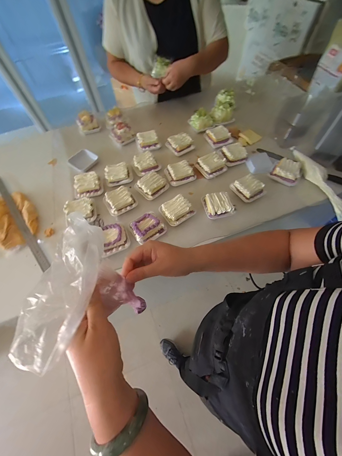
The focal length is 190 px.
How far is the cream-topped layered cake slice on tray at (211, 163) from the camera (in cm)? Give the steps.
Edge pixels: (199, 171), (225, 158)
Actual size ≈ 10.8 cm
Size in pixels = sqrt((225 - 199)^2 + (171 - 158)^2) = 29 px
Distance from the camera = focal length * actual size / size in pixels = 190 * 10.8 / 29 = 70.8 cm
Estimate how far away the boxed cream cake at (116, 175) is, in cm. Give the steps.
Edge pixels: (104, 177), (131, 171)
Actual size ≈ 10.0 cm
Size in pixels = sqrt((131 - 104)^2 + (177 - 171)^2) = 28 px
Distance from the camera = focal length * actual size / size in pixels = 190 * 10.0 / 28 = 67.9 cm
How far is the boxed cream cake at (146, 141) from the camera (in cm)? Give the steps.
Edge pixels: (135, 140), (159, 141)
Actual size ≈ 9.6 cm
Size in pixels = sqrt((159 - 135)^2 + (141 - 140)^2) = 24 px
Distance from the camera = focal length * actual size / size in pixels = 190 * 9.6 / 24 = 76.0 cm
